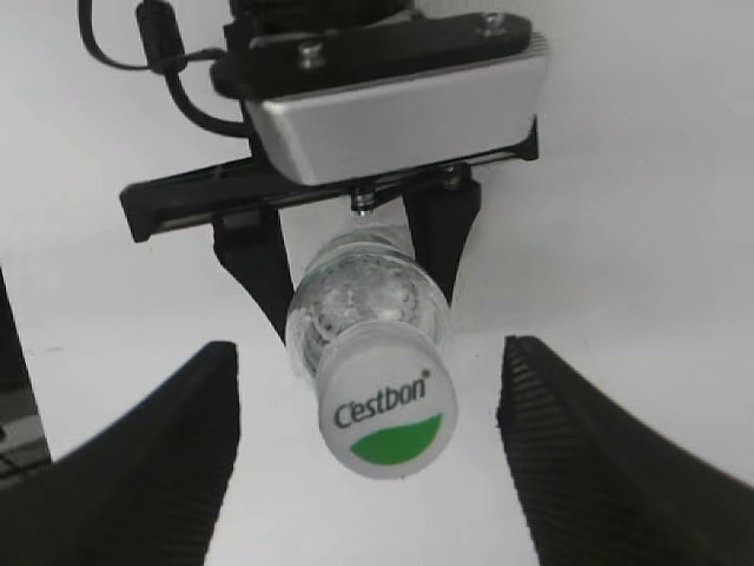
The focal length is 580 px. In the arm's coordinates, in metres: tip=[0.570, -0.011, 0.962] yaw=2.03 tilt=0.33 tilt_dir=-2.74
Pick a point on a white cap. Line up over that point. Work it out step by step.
White cap: at (385, 413)
Where the gripper would land: (374, 382)
Offset right in the image ≈ 0.002 m
Offset up in the image ≈ -0.007 m
Image right, in the arm's axes = (cos(yaw), sin(yaw)) = (cos(2.03), sin(2.03)) = (-0.443, 0.896)
Image up, in the arm's axes = (-sin(yaw), cos(yaw)) = (-0.896, -0.443)
Move = offset right × image right + offset up × image up = 0.002 × (-0.443, 0.896) + (-0.007) × (-0.896, -0.443) = (0.005, 0.005) m
New position = tip + move = (0.570, -0.011) + (0.005, 0.005) = (0.575, -0.006) m
Length of the move = √(0.005² + 0.005²) = 0.007 m
Lined up before moving (within 0.02 m)? 0.007 < 0.02, so yes
